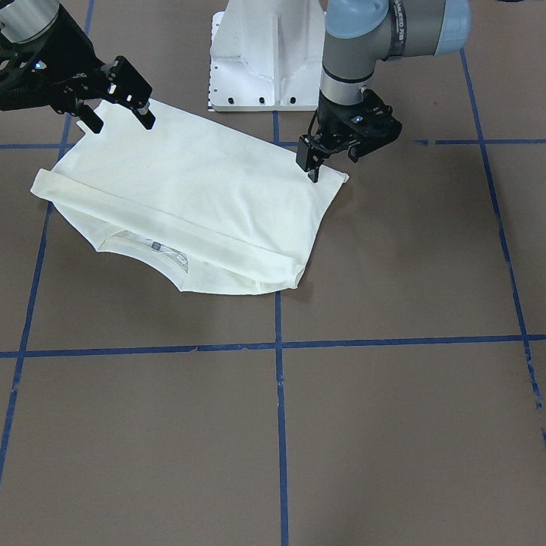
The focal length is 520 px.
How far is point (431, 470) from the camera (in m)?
0.763
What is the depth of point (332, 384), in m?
0.812
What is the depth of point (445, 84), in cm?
108.0
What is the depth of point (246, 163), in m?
0.955
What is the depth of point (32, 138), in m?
0.973
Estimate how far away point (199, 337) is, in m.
0.833
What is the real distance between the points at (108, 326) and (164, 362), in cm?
11.3
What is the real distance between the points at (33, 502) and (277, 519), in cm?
33.8
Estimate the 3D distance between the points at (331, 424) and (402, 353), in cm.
16.1
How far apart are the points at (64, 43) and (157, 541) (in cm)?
63.8
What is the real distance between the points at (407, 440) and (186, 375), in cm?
34.9
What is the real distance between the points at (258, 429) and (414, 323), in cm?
29.9
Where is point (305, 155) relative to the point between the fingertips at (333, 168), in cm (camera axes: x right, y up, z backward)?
-4.8, 0.3, 9.3
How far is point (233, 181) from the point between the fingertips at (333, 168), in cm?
18.3
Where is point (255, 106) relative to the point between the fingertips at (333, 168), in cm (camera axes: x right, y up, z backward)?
-14.8, 14.1, -9.4
